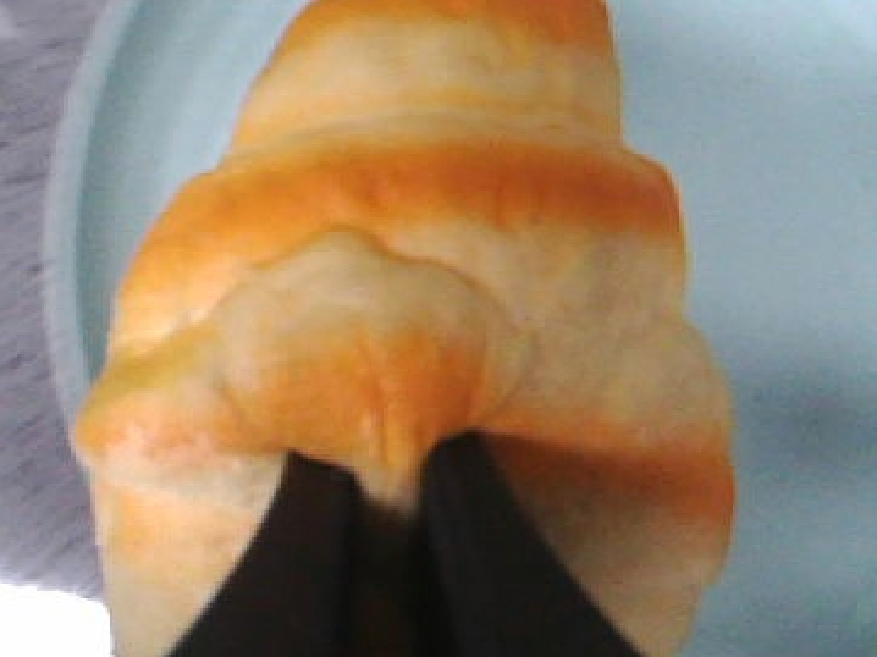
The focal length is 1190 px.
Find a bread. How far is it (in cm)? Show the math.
Position in the image: (414, 235)
Edge pixels: (125, 276), (687, 265)
Size in pixels = sqrt((687 - 125)**2 + (276 - 265)**2) = 562 px
True size ~ 6.2 cm
Depth = focal length * true size / size in pixels = 1190 * 6.2 / 562 = 13.1 cm
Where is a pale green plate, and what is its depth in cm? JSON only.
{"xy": [875, 135], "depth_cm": 24.9}
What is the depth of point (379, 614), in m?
0.107
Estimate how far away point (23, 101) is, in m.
0.232
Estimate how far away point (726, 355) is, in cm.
24.0
